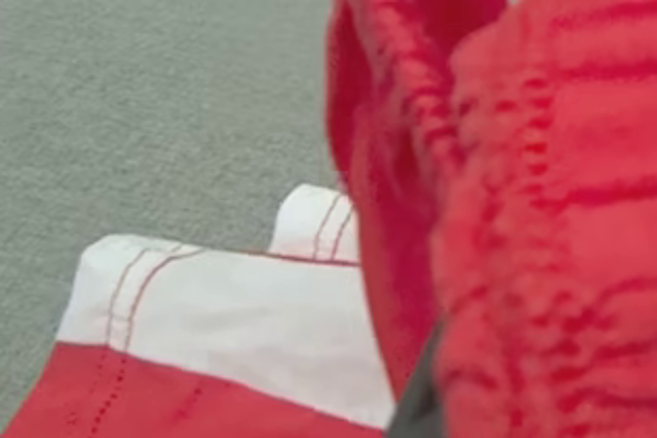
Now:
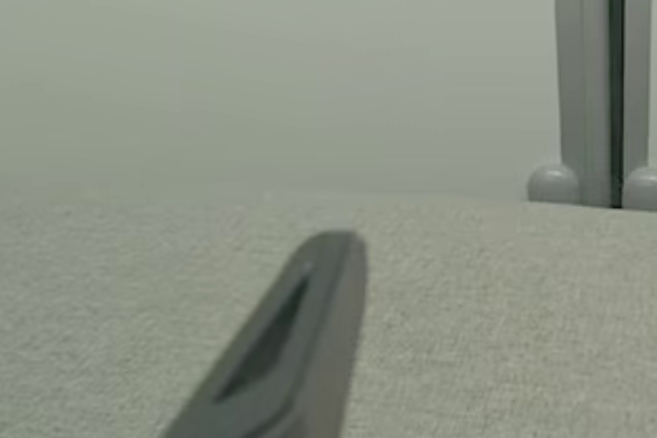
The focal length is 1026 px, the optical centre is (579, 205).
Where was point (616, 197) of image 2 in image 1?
out of view
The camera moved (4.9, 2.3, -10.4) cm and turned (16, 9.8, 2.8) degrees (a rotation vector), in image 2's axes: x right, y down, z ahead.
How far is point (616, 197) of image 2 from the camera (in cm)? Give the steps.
Match in image 1: out of view, so can't triangulate
Estimated depth ≈ 77.7 cm
